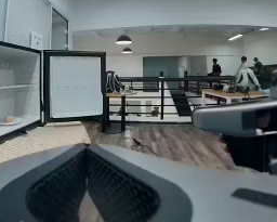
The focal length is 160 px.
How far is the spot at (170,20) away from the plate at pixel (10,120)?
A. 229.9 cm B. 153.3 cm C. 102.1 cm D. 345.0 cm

D.

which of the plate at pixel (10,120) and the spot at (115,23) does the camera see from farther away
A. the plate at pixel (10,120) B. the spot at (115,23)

B.

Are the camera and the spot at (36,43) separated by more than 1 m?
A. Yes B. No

A.

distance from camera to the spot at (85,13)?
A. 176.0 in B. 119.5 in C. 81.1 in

B.

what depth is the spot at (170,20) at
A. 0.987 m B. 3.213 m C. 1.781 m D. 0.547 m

B.

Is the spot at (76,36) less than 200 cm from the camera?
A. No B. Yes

A.

